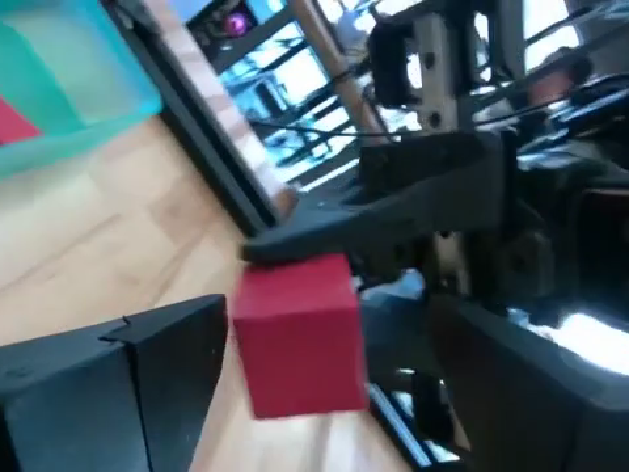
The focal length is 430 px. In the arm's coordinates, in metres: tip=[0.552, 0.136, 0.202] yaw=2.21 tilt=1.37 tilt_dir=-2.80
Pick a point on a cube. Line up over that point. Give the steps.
Cube: at (299, 333)
Where the gripper would land: left of the image
Offset right in the image ~ -0.011 m, ignoring height (the point only appears right of the landing spot because of the viewpoint)
Offset up in the image ~ -0.012 m
Image right, in the arm's axes = (cos(yaw), sin(yaw)) = (cos(2.21), sin(2.21)) = (-0.597, 0.803)
Image up, in the arm's axes = (-sin(yaw), cos(yaw)) = (-0.803, -0.597)
Move = offset right * image right + offset up * image up = -0.011 * (-0.597, 0.803) + (-0.012) * (-0.803, -0.597) = (0.016, -0.002) m
Goal = tip + move = (0.552, 0.136) + (0.016, -0.002) = (0.568, 0.134) m
Distance to move = sqrt(0.016**2 + (-0.002)**2) = 0.016 m
Lined up to begin with (within 0.02 m)? 0.016 < 0.02, so yes
